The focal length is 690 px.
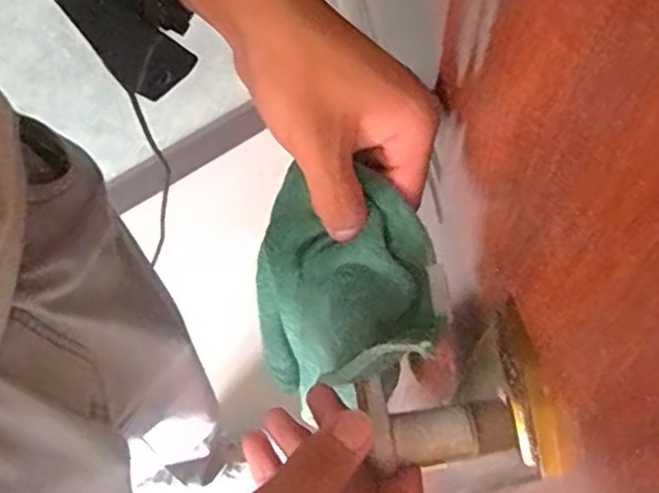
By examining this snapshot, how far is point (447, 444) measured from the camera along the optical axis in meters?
0.27

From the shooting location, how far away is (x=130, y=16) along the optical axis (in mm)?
292

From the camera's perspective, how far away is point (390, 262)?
0.930 ft

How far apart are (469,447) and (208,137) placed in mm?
1102

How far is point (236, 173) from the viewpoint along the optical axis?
4.197 ft

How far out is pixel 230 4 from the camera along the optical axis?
26.5 centimetres

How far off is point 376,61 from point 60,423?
246mm

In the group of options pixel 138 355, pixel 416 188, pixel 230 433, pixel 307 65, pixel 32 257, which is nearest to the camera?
pixel 307 65

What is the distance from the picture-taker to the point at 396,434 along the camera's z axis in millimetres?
263

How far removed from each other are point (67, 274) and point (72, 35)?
777 millimetres

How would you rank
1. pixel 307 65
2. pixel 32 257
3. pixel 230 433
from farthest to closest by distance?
pixel 230 433, pixel 32 257, pixel 307 65

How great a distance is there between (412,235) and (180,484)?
78.9 centimetres

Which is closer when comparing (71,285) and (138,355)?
(71,285)

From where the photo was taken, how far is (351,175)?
27.8 centimetres

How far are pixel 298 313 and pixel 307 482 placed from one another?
4.48 inches

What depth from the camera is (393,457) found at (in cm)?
26.4

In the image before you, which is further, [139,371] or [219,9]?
[139,371]

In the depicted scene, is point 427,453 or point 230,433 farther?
point 230,433

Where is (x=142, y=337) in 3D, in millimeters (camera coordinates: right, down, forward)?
(-119, 58, 437)

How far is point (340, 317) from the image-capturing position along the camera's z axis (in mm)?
295

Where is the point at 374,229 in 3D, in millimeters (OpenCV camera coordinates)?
(18, -7, 282)

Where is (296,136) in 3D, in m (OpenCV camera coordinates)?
(-0.013, -0.043, 0.270)

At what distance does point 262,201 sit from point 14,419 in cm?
96.3
